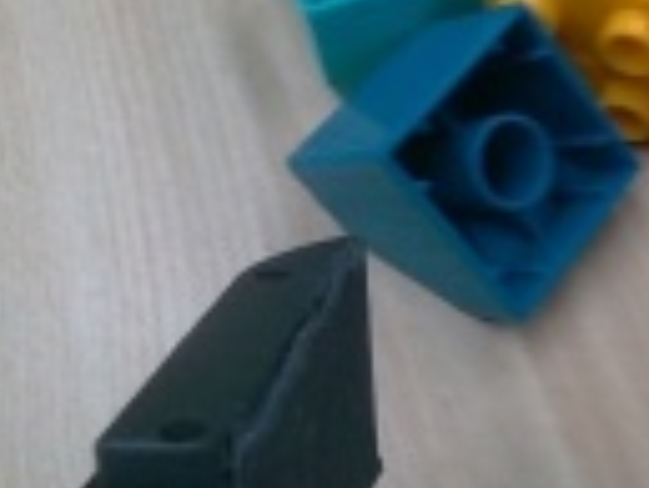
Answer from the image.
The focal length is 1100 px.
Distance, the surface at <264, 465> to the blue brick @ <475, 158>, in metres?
0.082
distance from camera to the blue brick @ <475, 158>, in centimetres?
14.7
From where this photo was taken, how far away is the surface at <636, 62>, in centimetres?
15.1
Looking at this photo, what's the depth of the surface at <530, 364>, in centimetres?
15.5
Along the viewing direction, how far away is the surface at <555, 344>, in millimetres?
156
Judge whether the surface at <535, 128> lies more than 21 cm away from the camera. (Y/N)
N
